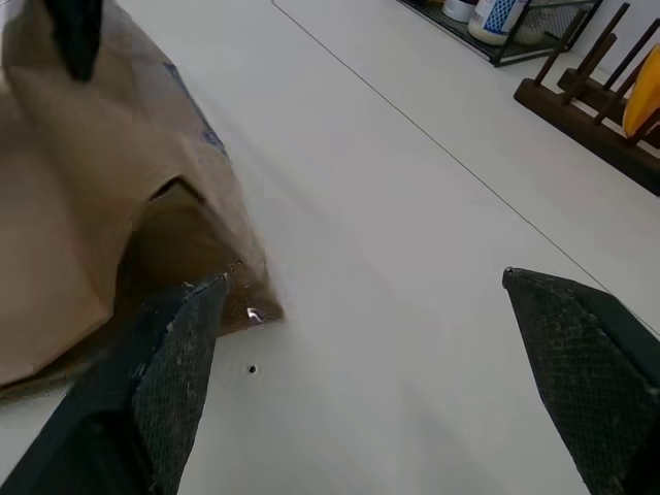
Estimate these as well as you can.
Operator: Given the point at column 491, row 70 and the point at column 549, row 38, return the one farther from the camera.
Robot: That's the point at column 549, row 38.
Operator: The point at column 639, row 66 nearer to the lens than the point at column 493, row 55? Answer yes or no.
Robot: yes
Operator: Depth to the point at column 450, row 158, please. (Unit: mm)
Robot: Approximately 337 mm.
